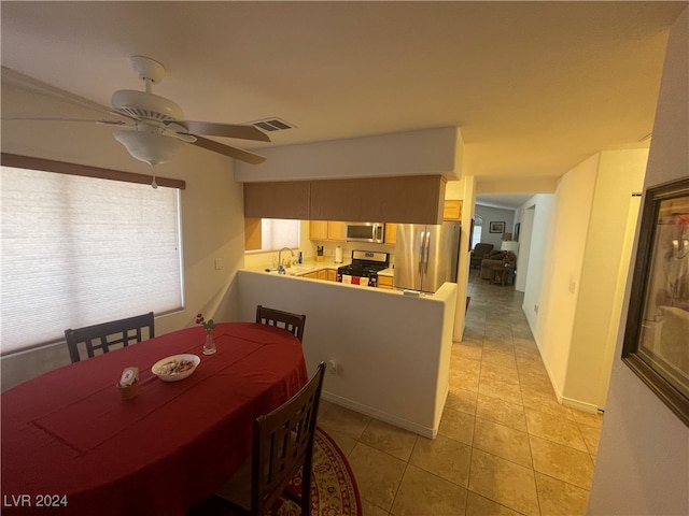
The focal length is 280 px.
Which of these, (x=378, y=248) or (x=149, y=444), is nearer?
(x=149, y=444)

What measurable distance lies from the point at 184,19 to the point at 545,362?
4.57 m

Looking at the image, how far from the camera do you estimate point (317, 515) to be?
1.62 metres

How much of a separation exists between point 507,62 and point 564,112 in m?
0.81

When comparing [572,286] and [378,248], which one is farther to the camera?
[378,248]

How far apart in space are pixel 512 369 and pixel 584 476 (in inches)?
60.0

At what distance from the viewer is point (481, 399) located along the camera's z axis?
281 cm

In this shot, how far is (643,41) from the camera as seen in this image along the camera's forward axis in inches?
43.6

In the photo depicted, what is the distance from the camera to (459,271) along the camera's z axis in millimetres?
4047

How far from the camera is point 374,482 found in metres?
1.86

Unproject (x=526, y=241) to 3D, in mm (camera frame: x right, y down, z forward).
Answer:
(4461, -408, 6859)

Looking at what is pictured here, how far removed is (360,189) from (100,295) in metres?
2.26

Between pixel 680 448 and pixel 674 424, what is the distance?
0.07m

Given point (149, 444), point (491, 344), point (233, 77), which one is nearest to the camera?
point (149, 444)

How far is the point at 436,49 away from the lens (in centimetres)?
121

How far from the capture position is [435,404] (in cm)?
225

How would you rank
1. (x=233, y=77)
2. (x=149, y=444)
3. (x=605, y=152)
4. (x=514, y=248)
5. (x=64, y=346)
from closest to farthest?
1. (x=149, y=444)
2. (x=233, y=77)
3. (x=64, y=346)
4. (x=605, y=152)
5. (x=514, y=248)

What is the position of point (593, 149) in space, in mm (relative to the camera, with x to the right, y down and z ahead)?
(2212, -960, 2490)

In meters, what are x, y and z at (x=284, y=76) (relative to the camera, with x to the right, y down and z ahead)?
(-0.31, -0.95, 1.47)

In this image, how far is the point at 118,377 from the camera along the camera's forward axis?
1.48 m

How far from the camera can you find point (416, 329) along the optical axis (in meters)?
2.27

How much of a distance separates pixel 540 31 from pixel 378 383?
245 cm

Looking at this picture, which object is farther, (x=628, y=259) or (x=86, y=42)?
(x=628, y=259)
